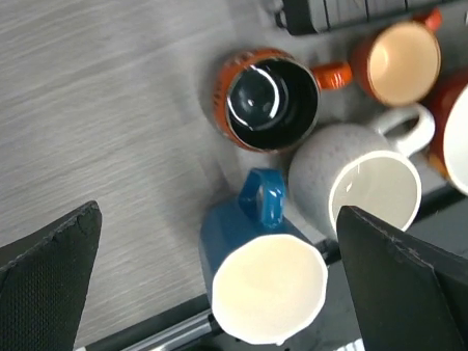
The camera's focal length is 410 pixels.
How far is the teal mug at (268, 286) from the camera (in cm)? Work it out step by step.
Physical size ≈ 11.0 cm
Opposite edges: (226, 202), (292, 334)
Apparent size = √((292 - 226)² + (334 - 202)²) = 148 px
Distance from the camera = focal length × physical size / apparent size = 410 × 11.0 / 148 = 30.5 cm
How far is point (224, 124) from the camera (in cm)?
29.7
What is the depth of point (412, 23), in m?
0.31
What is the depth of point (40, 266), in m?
0.10
